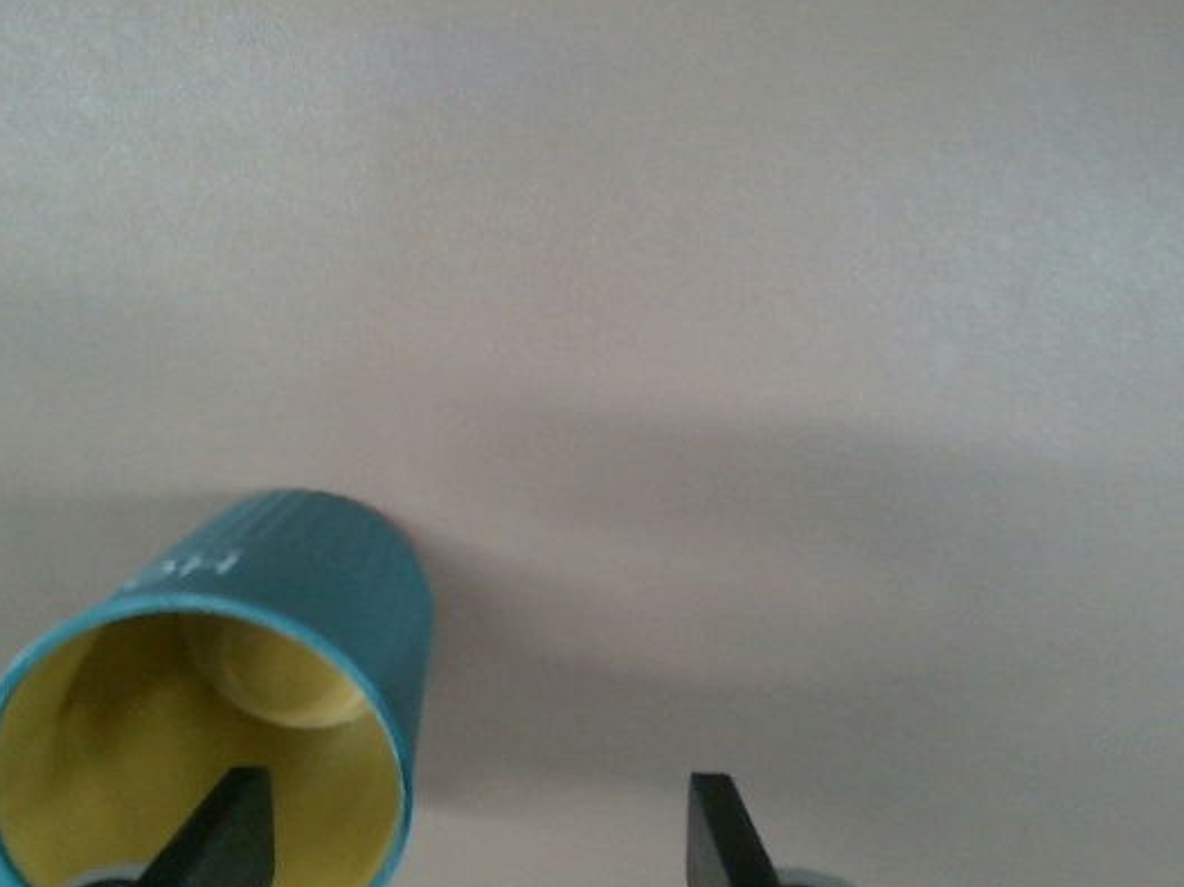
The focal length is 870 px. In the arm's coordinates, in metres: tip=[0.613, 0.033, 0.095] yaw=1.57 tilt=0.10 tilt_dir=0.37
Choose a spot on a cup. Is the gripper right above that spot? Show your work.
Cup: at (156, 699)
Going straight down, the gripper lands at: (492, 618)
Offset right in the picture ≈ -0.091 m
Offset up in the picture ≈ -0.011 m
Picture right, in the arm's axes = (cos(yaw), sin(yaw)) = (cos(1.57), sin(1.57)) = (0.001, 1.000)
Picture up, in the arm's axes = (-sin(yaw), cos(yaw)) = (-1.000, 0.001)
Move = offset right * picture right + offset up * picture up = -0.091 * (0.001, 1.000) + (-0.011) * (-1.000, 0.001) = (0.011, -0.091) m
Goal = tip + move = (0.613, 0.033) + (0.011, -0.091) = (0.624, -0.058) m
Distance to move = sqrt(0.011^2 + (-0.091)^2) = 0.092 m
Lined up (within 0.02 m)? 0.092 >= 0.02, so no
